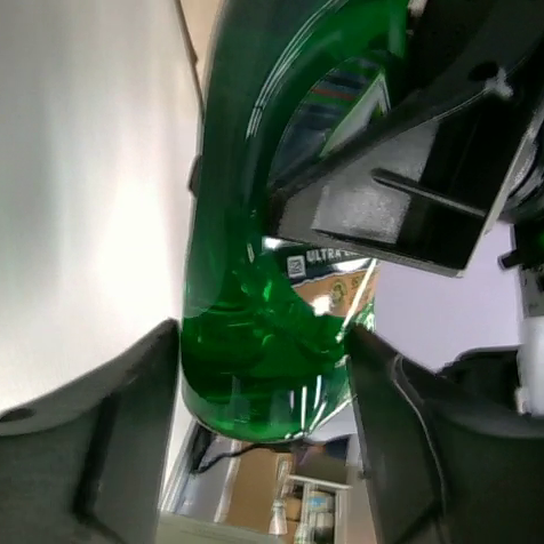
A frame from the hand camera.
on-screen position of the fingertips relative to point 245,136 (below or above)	below
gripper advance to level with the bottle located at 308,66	3.6 centimetres
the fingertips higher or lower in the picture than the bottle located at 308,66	lower
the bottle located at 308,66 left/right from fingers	1.1 centimetres right
